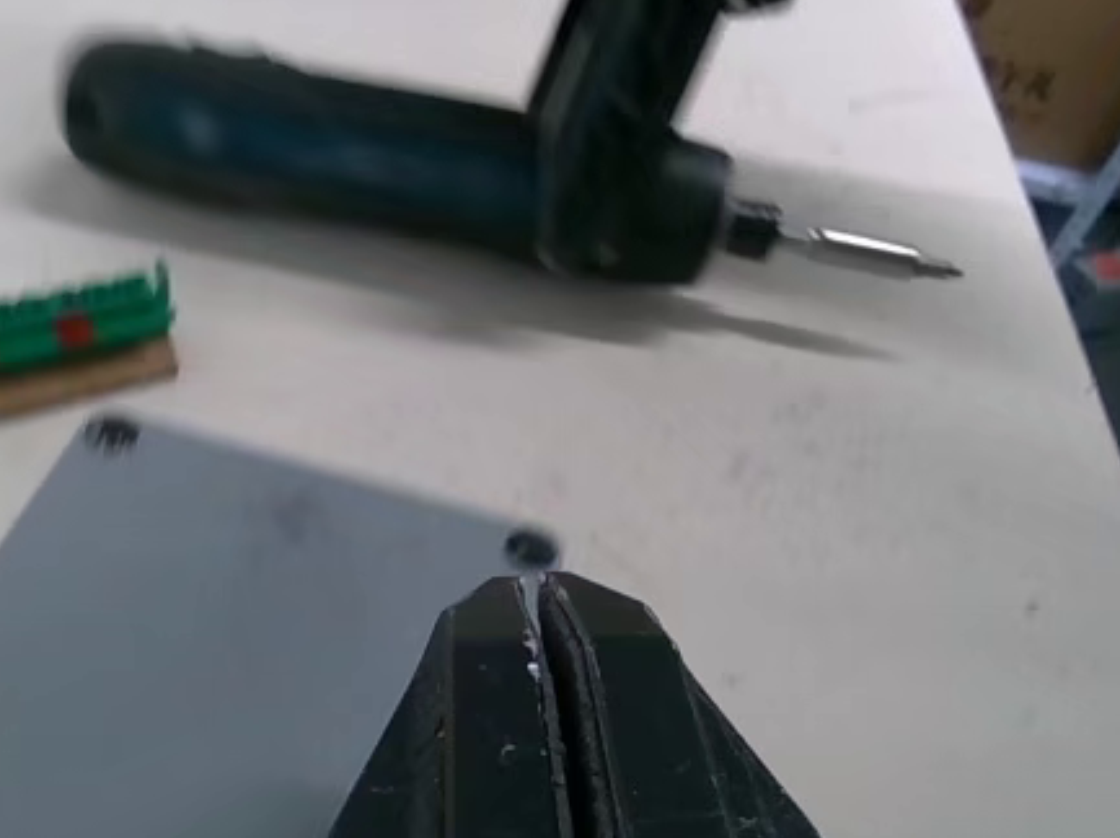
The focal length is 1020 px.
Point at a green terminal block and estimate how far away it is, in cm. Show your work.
Pixel: (34, 332)
Endpoints: (53, 292), (66, 361)
Apparent size = sqrt((66 - 53)^2 + (361 - 292)^2) = 70 px
True size: about 1.5 cm
Depth = focal length * true size / apparent size = 1020 * 1.5 / 70 = 21.9 cm
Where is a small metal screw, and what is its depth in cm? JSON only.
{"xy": [109, 435], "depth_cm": 14.9}
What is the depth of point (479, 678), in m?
0.073
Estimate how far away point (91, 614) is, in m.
0.129
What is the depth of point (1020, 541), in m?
0.242
